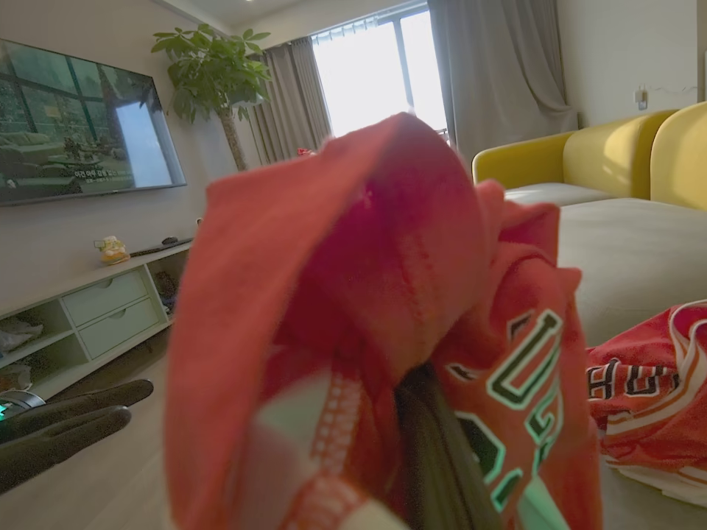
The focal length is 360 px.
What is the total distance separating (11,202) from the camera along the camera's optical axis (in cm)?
169.9

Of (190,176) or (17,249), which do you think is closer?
(17,249)

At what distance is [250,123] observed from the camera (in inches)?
144.37

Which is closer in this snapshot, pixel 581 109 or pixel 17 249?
pixel 17 249

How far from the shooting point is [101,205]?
7.087 ft

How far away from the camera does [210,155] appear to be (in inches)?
122.99

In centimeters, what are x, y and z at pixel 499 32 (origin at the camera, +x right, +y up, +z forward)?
(137.0, 218.1, 331.7)

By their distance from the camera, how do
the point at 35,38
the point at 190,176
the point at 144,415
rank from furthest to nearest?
the point at 190,176 → the point at 35,38 → the point at 144,415

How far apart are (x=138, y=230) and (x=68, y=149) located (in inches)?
22.25

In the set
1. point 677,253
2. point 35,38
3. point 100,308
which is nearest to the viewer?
point 677,253

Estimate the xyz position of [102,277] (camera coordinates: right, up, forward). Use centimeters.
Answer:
(-112.2, -5.5, 169.9)

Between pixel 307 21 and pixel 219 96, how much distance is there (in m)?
1.526

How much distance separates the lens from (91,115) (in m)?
2.133

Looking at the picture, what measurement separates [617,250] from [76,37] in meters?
2.978

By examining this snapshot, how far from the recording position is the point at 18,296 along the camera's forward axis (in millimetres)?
1709

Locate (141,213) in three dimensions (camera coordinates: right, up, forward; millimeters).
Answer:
(-1340, 324, 2397)

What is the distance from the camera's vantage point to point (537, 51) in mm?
3222

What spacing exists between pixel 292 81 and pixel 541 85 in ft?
8.039

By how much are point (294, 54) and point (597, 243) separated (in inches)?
149.27

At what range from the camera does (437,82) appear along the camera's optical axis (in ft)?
12.532

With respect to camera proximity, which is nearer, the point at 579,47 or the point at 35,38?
the point at 35,38

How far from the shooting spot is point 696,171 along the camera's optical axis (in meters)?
1.091

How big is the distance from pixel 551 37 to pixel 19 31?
12.651 ft
